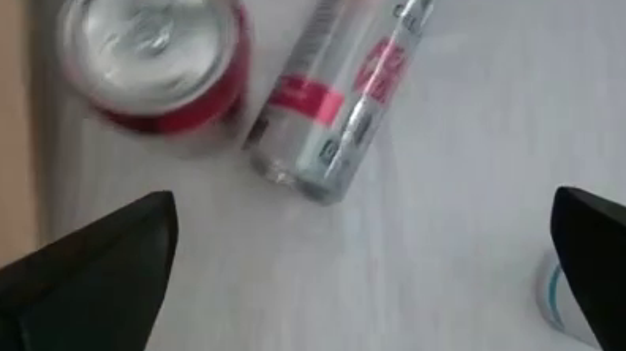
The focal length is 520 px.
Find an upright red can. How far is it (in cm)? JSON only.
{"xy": [152, 41], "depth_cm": 16.6}
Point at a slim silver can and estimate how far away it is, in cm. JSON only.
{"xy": [354, 52], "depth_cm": 24.1}
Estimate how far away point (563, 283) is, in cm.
28.5
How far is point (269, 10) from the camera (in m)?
0.298
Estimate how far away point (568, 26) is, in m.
0.323
